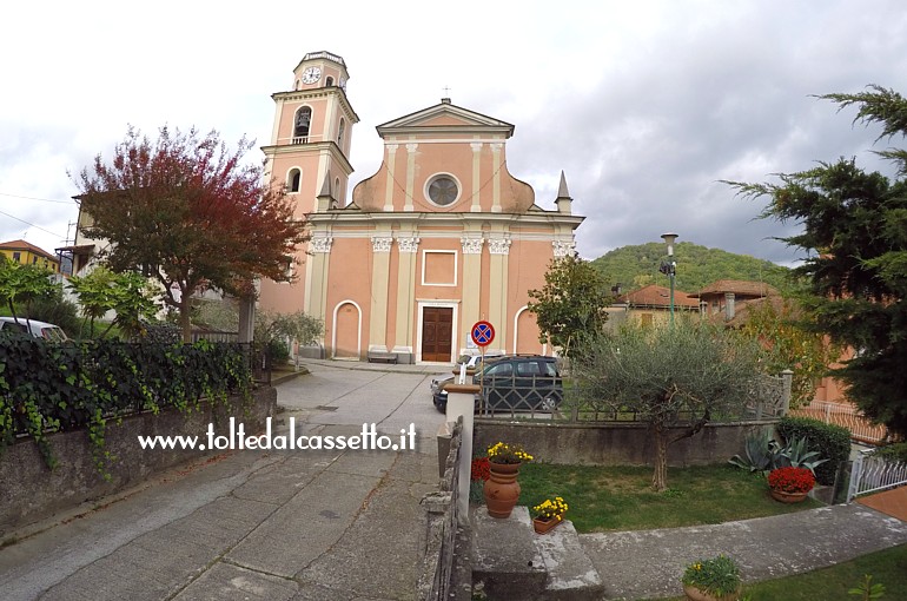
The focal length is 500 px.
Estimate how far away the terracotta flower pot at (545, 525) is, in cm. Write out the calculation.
Opposite edges: (532, 522), (563, 520)
Physical size ≈ 36.1 cm
Size in the image = √((563 − 532)² + (522 − 520)²) = 31 px
Depth = focal length × physical size / size in the image = 500 × 36.1 / 31 = 582.3 cm
